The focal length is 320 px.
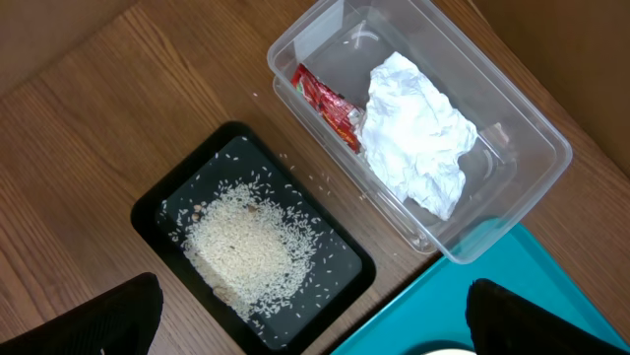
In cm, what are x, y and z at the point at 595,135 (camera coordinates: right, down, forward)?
(39.7, -6.2, 45.1)

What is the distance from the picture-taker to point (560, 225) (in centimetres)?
44.4

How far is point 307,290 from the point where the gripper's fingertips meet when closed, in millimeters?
346

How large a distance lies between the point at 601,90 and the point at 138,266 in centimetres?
64.0

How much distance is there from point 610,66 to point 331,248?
404 millimetres

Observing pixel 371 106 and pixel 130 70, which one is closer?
pixel 371 106

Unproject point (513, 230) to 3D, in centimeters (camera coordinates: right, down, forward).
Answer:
(26.8, 7.0, 43.2)

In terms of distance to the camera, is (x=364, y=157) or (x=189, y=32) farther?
(x=189, y=32)

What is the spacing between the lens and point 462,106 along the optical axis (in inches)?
17.29

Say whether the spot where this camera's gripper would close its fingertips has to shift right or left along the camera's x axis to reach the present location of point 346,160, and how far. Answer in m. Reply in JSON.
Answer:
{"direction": "right", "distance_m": 0.041}

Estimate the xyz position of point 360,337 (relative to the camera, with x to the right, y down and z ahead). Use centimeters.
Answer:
(5.8, 20.7, 41.6)

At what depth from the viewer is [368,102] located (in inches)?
16.15

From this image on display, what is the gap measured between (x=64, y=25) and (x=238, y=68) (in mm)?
229

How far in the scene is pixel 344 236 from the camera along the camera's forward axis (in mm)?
427

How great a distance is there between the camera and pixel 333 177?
1.443 ft

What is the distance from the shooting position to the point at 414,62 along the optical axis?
17.61 inches

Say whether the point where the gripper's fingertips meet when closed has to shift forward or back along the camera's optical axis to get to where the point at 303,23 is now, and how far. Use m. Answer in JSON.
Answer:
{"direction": "forward", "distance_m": 0.259}

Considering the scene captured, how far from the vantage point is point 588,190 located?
17.73 inches

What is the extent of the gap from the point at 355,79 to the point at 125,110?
12.71 inches

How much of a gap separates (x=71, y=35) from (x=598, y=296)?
2.644ft

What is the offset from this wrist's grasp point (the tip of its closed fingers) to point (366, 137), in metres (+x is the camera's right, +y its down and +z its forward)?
(0.064, -0.085, 0.306)

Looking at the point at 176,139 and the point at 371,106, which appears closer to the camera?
the point at 371,106

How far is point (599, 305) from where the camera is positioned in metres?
0.434

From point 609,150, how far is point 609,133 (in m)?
0.031

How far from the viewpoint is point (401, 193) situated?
16.58 inches
